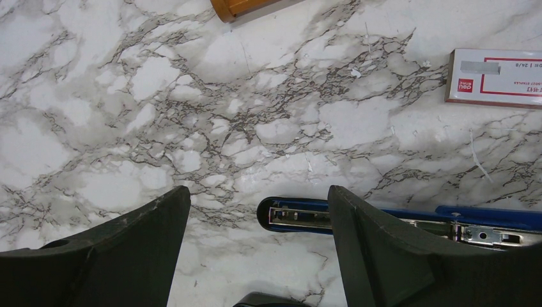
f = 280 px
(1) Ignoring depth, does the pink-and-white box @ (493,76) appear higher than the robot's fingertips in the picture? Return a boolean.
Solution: true
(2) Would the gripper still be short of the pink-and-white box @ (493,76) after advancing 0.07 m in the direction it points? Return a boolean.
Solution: true
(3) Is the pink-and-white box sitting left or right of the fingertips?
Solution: right
